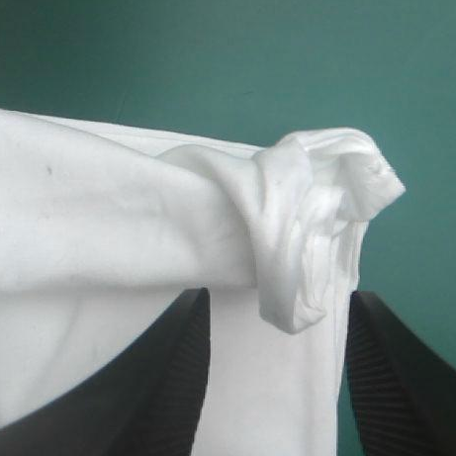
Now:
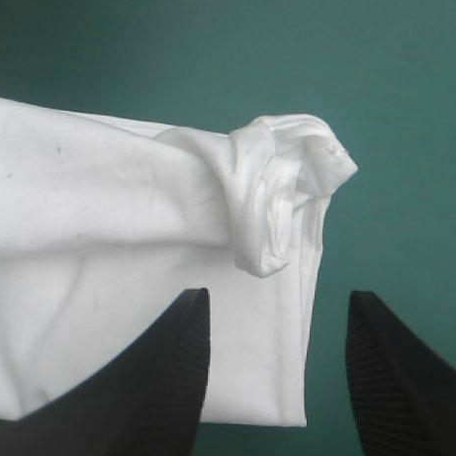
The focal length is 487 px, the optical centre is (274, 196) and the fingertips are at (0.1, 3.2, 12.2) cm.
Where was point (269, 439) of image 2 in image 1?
out of view
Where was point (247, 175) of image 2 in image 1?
[279, 215]
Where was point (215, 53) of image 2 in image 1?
[233, 48]
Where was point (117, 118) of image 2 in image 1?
[116, 126]
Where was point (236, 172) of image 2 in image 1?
[266, 212]
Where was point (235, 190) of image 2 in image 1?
[264, 234]
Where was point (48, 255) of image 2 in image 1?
[38, 295]
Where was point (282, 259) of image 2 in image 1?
[317, 310]
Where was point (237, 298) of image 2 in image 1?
[260, 342]
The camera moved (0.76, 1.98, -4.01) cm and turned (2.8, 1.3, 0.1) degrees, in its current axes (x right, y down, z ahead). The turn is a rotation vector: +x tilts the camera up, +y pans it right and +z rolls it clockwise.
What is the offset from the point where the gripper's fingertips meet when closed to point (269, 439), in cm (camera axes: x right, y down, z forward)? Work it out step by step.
Match in image 1: out of view, so can't triangulate
Depth ≈ 24.5 cm
Right of the camera = (x - centre x) * depth / focal length = (269 - 274) * 24.5 / 487 = -0.3 cm
Down from the camera = (y - centre y) * depth / focal length = (439 - 196) * 24.5 / 487 = 12.2 cm
From the fingertips = (right, down, depth) - fingertips = (-0.3, 12.2, 24.5) - (0.1, 3.2, 12.2) = (-0.4, 9.0, 12.3) cm
Would the fingertips close on that exact spot? no
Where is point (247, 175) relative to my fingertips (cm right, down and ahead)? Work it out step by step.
Match in image 1: (279, 215)
Lens distortion: small
Corrected for the turn = (279, 215) rotated by (-2.8, -1.3, -0.1) degrees = (268, 239)
Disparity in y = 239 - 175 = 64 px
Pixels from centre = 239 - 196 = 43 px
Depth = (focal length * move down - pixels from centre * move ahead) / disparity = (487 * 1.98 - 43 * (-4.01)) / 64 = (964.26 - (-172.43)) / 64 = 1136.69 / 64 = 17.8 cm
Right of the camera = (x - centre x) * depth / focal length = (247 - 274) * 17.8 / 487 = -1.0 cm
Down from the camera = (y - centre y) * depth / focal length = (175 - 196) * 17.8 / 487 = -0.8 cm
From the fingertips = (right, down, depth) - fingertips = (-1.0, -0.8, 17.8) - (0.1, 3.2, 12.2) = (-1.1, -4.0, 5.6) cm
Would the fingertips close on that exact spot? no
